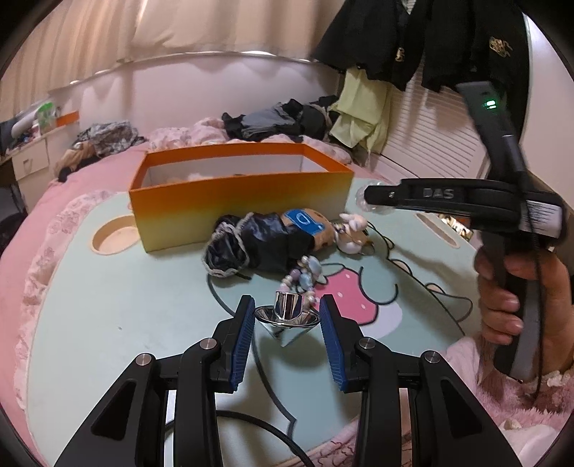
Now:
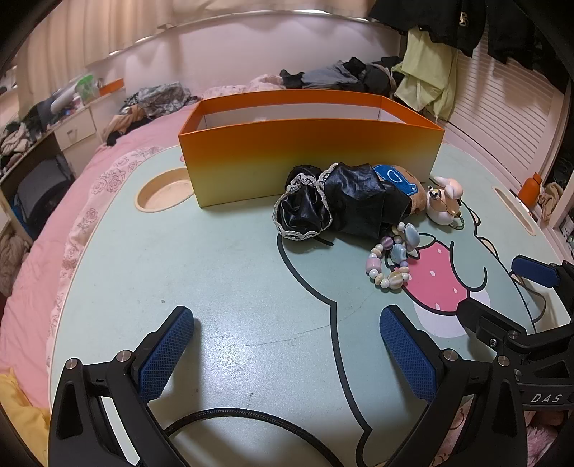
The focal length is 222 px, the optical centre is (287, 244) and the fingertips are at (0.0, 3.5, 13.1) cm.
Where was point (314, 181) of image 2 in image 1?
[233, 229]
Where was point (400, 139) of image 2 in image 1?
[312, 186]
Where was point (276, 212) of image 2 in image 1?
[205, 255]
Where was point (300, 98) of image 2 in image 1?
[232, 151]
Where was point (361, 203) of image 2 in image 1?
[268, 244]
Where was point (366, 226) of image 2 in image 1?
[276, 262]
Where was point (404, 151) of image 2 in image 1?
[317, 194]
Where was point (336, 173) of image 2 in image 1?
[250, 222]
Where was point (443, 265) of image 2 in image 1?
[351, 287]
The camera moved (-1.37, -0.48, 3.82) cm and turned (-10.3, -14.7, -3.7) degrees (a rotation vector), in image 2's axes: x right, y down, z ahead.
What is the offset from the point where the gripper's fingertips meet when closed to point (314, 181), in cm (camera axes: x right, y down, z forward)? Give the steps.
Match in image 1: (233, 229)
Lens distortion: too large to triangulate
Depth by eye ≈ 14.1 cm
Right of the camera = (x − centre x) × depth ÷ focal length = (314 − 287) × 14.1 ÷ 222 = 1.7 cm
Down from the camera = (y − centre y) × depth ÷ focal length = (181 − 244) × 14.1 ÷ 222 = -4.0 cm
From the fingertips = (right, down, depth) − fingertips = (1.7, -4.0, 14.1) − (0.0, 3.5, 13.1) = (1.7, -7.5, 1.0) cm
Between the fingers? no
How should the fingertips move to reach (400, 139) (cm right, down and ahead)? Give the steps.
Match in image 1: (312, 186)
Lens distortion: too large to triangulate
Depth by eye ≈ 15.7 cm
Right of the camera ≈ 9.8 cm
Down from the camera ≈ -9.0 cm
From the fingertips = (right, down, depth) − fingertips = (9.8, -9.0, 15.7) − (0.0, 3.5, 13.1) = (9.8, -12.5, 2.6) cm
Between the fingers? no
